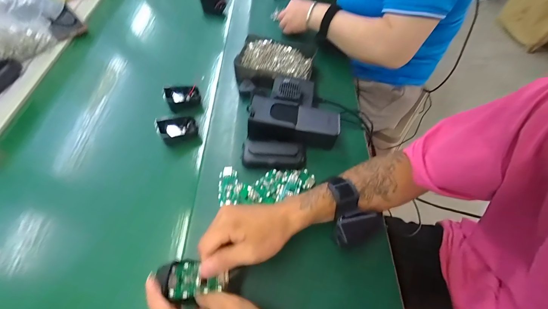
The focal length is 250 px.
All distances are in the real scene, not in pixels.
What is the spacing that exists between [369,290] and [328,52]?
0.497 m

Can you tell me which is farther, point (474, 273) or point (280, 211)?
point (474, 273)

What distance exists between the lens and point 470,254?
1.394ft

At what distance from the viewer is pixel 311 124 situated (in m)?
0.420

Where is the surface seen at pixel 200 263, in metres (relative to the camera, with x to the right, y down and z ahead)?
(-0.083, 0.124, 0.283)

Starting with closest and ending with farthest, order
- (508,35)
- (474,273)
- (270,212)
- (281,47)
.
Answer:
(270,212) → (474,273) → (281,47) → (508,35)

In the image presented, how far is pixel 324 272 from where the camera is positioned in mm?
340

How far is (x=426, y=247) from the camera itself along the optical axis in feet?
1.619

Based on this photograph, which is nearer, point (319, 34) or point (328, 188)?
point (328, 188)

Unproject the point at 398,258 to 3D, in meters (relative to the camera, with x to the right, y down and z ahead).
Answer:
(0.244, 0.202, 0.487)

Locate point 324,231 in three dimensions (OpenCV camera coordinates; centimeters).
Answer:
(7.2, 10.9, 35.5)

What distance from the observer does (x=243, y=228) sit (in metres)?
0.277

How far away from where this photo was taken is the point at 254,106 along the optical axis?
423 millimetres

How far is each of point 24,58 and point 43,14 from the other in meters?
0.114

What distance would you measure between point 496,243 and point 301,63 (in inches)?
18.06

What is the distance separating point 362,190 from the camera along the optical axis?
34.7cm

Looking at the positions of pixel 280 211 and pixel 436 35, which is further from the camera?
pixel 436 35

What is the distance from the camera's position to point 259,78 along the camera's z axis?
0.511 meters

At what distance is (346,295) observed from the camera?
12.79 inches

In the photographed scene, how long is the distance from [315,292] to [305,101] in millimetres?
300

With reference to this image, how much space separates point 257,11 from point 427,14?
1.538 ft

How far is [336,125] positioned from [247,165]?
16.6cm

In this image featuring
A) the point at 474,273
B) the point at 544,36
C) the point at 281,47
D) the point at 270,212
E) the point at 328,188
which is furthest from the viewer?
the point at 544,36
